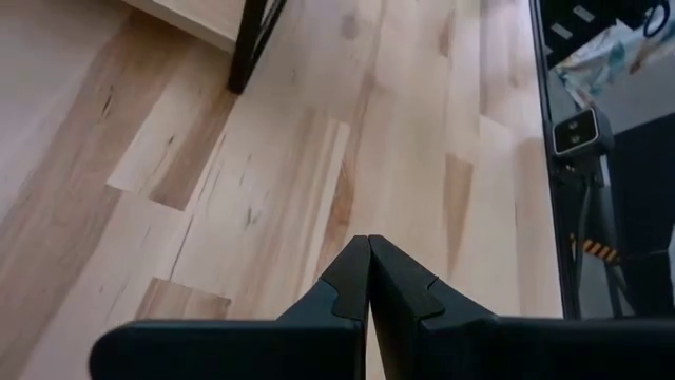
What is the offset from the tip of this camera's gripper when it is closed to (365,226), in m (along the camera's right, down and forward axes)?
(0.008, 0.005, 0.134)

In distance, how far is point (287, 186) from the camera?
230 mm

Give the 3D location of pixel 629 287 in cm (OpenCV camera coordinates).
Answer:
(138.5, 45.3, 161.6)

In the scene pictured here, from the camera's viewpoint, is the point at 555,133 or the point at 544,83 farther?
the point at 544,83

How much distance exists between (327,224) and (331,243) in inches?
0.52

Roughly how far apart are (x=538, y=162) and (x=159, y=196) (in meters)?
0.357

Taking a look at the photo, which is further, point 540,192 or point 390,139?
point 540,192

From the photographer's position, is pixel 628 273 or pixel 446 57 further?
pixel 628 273

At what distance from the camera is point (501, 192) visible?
0.317m

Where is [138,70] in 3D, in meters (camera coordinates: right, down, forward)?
(-0.129, -0.079, 0.218)

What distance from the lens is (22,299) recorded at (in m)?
0.155

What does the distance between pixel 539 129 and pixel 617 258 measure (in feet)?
5.986

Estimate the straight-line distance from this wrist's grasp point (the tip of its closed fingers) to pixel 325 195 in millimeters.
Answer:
132

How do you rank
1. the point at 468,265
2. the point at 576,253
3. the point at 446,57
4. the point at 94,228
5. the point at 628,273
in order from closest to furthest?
the point at 94,228 → the point at 468,265 → the point at 576,253 → the point at 446,57 → the point at 628,273

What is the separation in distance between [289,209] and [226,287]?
6.2 cm

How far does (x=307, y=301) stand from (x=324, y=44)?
273 millimetres

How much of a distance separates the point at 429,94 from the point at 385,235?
0.158 meters

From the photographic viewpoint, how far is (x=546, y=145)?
1.231 feet

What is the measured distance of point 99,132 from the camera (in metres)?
0.195

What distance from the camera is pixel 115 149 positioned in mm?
195

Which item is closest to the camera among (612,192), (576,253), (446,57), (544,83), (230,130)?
(230,130)

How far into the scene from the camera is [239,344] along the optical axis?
0.113 ft

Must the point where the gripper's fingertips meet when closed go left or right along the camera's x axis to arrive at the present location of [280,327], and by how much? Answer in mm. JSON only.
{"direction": "left", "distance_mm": 16}

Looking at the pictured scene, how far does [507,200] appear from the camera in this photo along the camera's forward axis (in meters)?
0.316

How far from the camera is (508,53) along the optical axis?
0.421 m

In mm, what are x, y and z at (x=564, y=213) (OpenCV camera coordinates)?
(227, 21, 342)

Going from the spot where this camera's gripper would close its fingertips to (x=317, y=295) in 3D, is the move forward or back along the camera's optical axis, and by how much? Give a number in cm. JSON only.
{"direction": "back", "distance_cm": 4.3}
